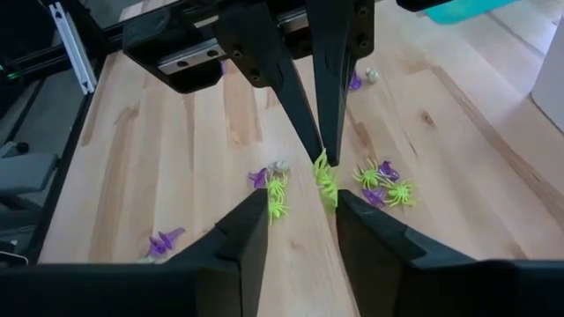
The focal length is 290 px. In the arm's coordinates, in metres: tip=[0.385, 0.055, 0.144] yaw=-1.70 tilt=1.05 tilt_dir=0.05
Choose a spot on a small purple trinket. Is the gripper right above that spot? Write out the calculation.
Small purple trinket: pixel (386, 171)
Spot straight below the gripper: (349, 293)
Error right in the image ≈ 0.049 m
Error up in the image ≈ 0.102 m
Image right, in the arm's axes = (cos(yaw), sin(yaw)) = (cos(-1.70), sin(-1.70)) = (-0.129, -0.992)
Image up, in the arm's axes = (-sin(yaw), cos(yaw)) = (0.992, -0.129)
Move = error right × image right + error up × image up = 0.049 × (-0.129, -0.992) + 0.102 × (0.992, -0.129) = (0.095, -0.062) m
New position = tip + move = (0.385, 0.055) + (0.095, -0.062) = (0.480, -0.007) m
Length of the move = √(0.095² + (-0.062)²) = 0.113 m
Lined up (within 0.02 m)? 0.113 ≥ 0.02, so no
